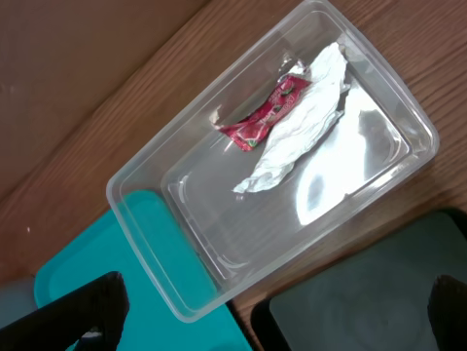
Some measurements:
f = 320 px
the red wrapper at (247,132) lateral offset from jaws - Left by 38 millimeters
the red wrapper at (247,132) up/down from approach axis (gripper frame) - Down by 44 millimeters
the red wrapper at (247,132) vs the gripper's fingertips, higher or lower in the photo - Higher
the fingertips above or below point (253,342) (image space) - Above
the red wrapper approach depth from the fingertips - 306 millimeters
